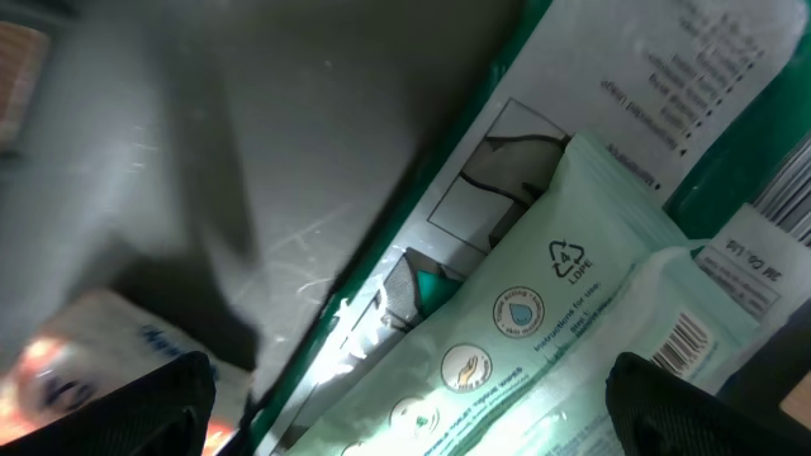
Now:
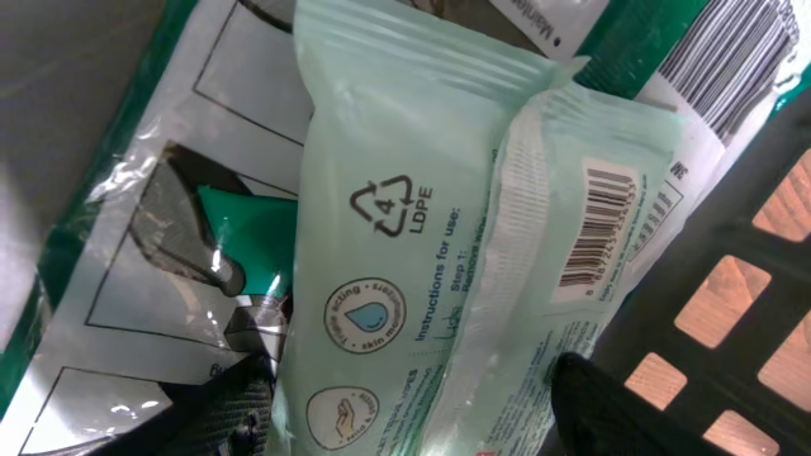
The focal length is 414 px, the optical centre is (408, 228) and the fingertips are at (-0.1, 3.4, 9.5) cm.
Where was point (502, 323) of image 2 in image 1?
[590, 370]
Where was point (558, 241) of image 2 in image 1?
[645, 341]
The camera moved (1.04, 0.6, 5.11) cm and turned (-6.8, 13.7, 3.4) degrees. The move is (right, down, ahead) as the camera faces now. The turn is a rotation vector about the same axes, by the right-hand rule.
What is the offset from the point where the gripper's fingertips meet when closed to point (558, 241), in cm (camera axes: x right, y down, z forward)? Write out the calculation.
Same point in image 1: (645, 341)
Lens distortion: too large to triangulate
Depth by eye ≈ 7.8 cm
Right of the camera = (x - centre x) × depth / focal length = (558 - 408) × 7.8 / 414 = 2.8 cm
Down from the camera = (y - centre y) × depth / focal length = (241 - 228) × 7.8 / 414 = 0.2 cm
Offset = (right, down, depth) - fingertips = (2.8, 0.2, 7.8) - (-0.1, 3.4, 9.5) = (2.9, -3.2, -1.7) cm
Between the fingers? no
